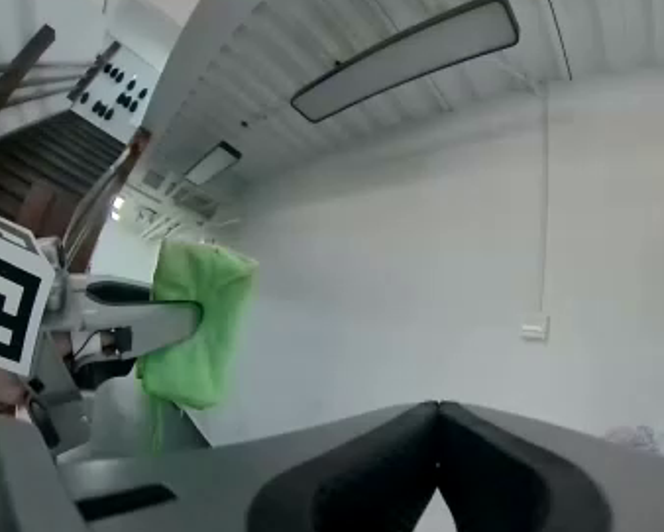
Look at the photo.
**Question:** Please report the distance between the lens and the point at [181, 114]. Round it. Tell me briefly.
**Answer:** The camera sees the point at [181, 114] at a depth of 277 cm.

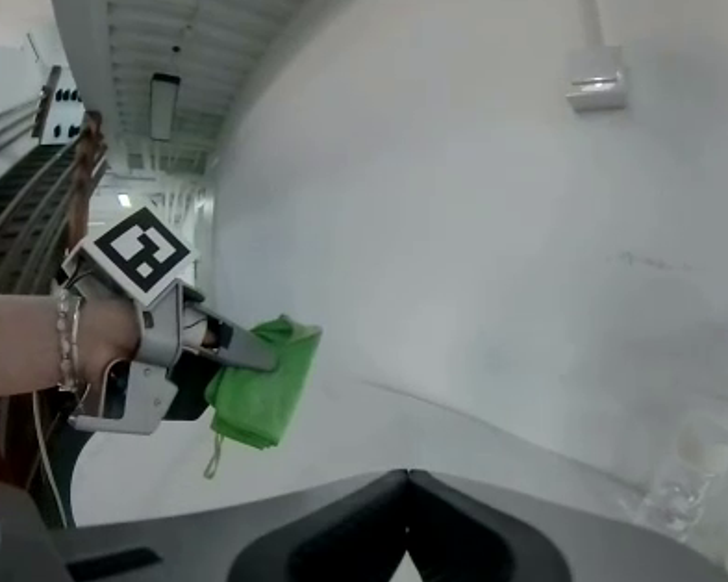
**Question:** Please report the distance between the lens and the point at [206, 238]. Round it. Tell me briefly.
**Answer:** The camera sees the point at [206, 238] at a depth of 294 cm.

